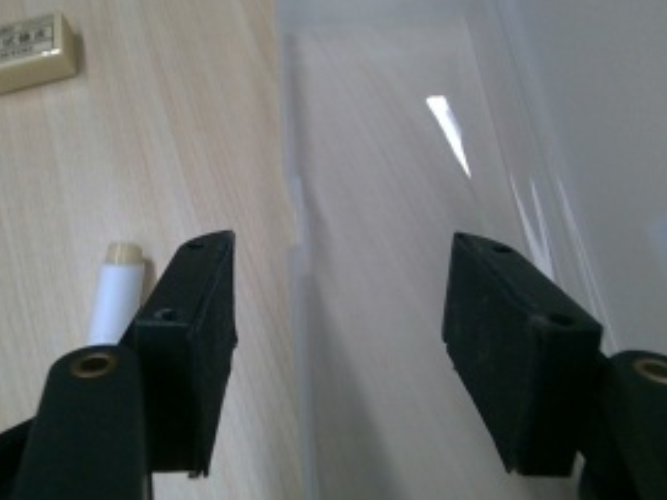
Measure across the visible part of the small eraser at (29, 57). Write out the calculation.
Actual span ≈ 2.5 cm
Opposite edges: (20, 20), (36, 84)
Span in pixels = √((36 - 20)² + (84 - 20)²) = 66 px
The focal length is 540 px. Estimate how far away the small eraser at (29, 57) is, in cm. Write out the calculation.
Distance = focal length × actual span / span in pixels = 540 × 2.5 / 66 = 20.5 cm
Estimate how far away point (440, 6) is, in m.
0.198
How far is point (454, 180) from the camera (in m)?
0.168
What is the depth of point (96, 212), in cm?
17.5
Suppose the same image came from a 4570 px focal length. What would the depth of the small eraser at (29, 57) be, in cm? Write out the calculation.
Distance = focal length × actual span / span in pixels = 4570 × 2.5 / 66 = 173.1 cm
